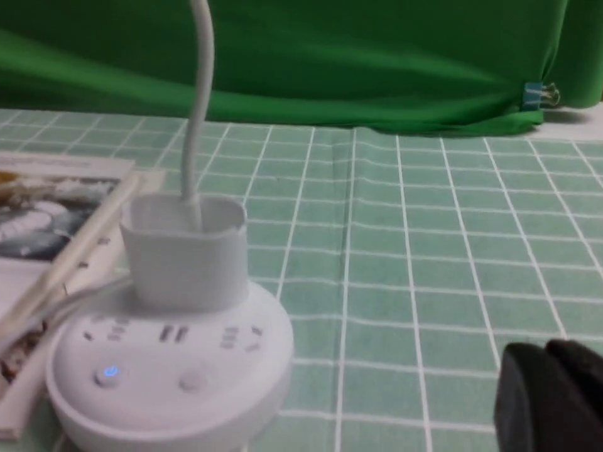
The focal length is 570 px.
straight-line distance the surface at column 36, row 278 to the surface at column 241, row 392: 158 mm
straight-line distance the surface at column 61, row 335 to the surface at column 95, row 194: 143 mm
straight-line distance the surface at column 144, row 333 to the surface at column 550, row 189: 411 mm
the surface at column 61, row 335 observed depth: 333 mm
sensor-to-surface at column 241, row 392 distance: 297 mm
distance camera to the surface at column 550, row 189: 549 mm
